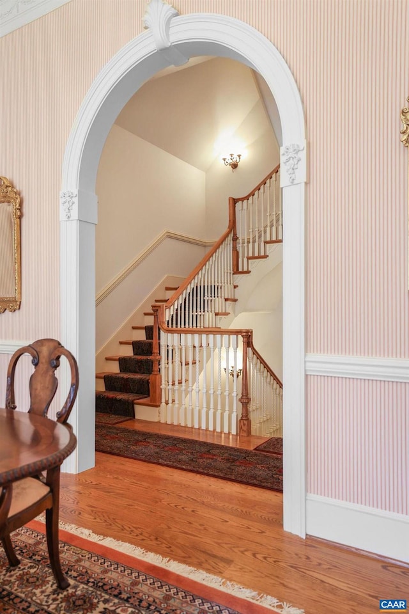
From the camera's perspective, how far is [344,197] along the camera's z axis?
2076 millimetres

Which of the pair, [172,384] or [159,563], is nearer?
[159,563]

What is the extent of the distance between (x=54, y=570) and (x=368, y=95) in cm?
248

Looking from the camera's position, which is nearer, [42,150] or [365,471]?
[365,471]

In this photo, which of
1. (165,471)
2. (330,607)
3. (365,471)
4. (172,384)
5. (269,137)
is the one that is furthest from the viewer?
(269,137)

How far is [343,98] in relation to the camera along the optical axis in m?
2.08

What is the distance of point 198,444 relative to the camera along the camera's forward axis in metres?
3.57

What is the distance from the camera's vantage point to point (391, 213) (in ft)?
6.42

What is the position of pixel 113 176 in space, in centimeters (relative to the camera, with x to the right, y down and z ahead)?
(-123, -175, 573)

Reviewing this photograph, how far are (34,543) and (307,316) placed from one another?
172cm

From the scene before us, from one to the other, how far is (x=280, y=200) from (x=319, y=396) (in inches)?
182

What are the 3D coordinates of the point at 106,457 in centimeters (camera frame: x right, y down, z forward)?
(-76, 116, 328)

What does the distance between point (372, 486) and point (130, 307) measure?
4.53m

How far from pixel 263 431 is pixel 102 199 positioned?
11.6ft

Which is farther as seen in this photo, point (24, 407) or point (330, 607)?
point (24, 407)

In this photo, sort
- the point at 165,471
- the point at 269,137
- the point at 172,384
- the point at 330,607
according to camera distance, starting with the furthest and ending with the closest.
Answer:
the point at 269,137, the point at 172,384, the point at 165,471, the point at 330,607

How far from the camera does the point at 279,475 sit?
2.88m

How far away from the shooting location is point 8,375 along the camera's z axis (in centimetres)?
208

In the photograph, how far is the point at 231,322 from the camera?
6.20 metres

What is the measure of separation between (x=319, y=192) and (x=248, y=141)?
5.76 m

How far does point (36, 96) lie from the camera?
324 centimetres

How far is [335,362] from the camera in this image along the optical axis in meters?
2.07

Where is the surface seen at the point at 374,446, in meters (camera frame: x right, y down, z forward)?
(0.79, 0.65, 1.99)
